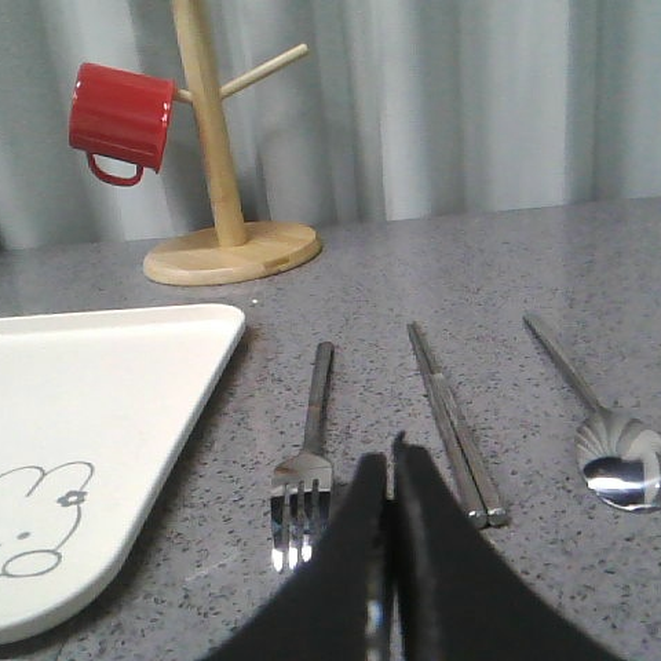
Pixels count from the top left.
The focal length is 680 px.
Q1. Going to the spoon near (x=607, y=435) after the silver fork near (x=307, y=455), would the gripper head left or right?
A. left
B. right
A1. B.

Q2. Would pulling the spoon near (x=607, y=435) toward the silver fork near (x=307, y=455) mean dragging it to the right in the image?
A. yes
B. no
A2. B.

Q3. Suppose the image is mirrored across its horizontal midline. Is the tray near (x=69, y=412) then right or left of centre?
A. left
B. right
A3. A.

Q4. Moving the tray near (x=69, y=412) the greatest distance sideways to touch a side border, which border, left or right, would it touch?
A. left
B. right
A4. B.

